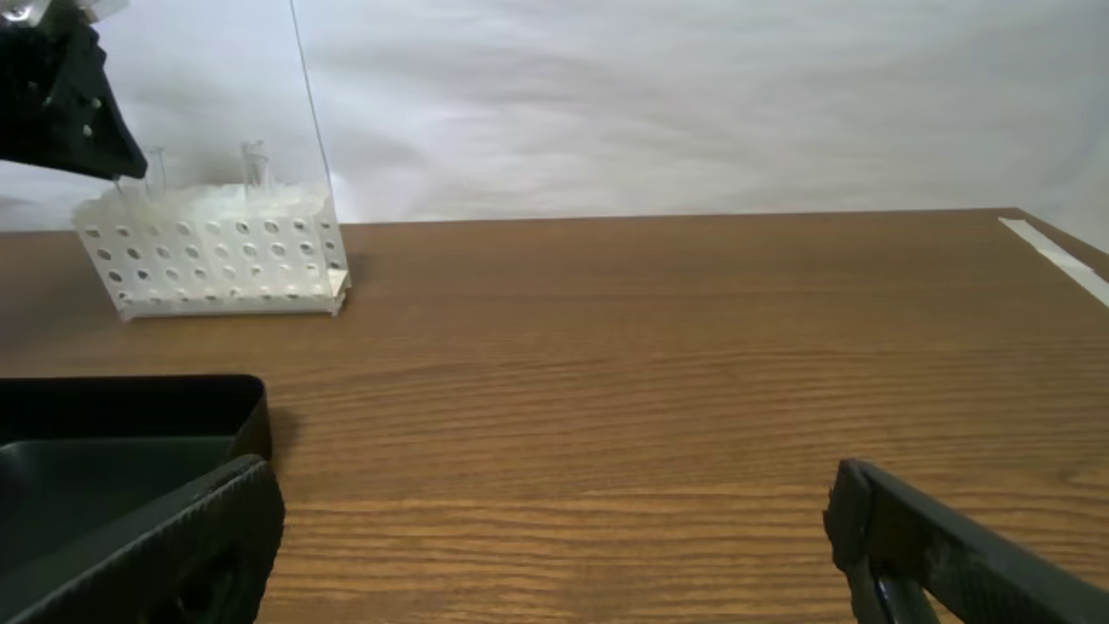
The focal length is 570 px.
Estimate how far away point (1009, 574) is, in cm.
6.3
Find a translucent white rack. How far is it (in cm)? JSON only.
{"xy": [201, 250], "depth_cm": 44.2}
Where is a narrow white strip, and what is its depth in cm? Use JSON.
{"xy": [1052, 252], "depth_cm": 55.2}
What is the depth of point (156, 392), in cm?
33.6
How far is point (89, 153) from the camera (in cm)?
34.8
